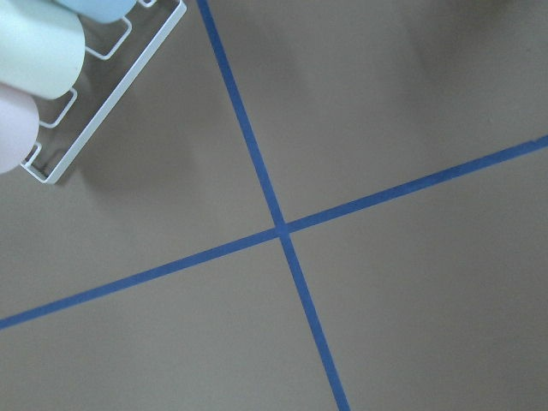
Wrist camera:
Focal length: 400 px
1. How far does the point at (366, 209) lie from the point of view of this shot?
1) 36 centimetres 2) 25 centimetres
1) 36 centimetres
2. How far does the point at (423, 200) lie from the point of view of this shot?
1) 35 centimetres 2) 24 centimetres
1) 35 centimetres
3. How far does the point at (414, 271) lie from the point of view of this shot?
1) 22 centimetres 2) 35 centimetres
2) 35 centimetres
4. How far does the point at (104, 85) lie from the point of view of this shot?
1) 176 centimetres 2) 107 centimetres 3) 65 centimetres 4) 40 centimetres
4) 40 centimetres
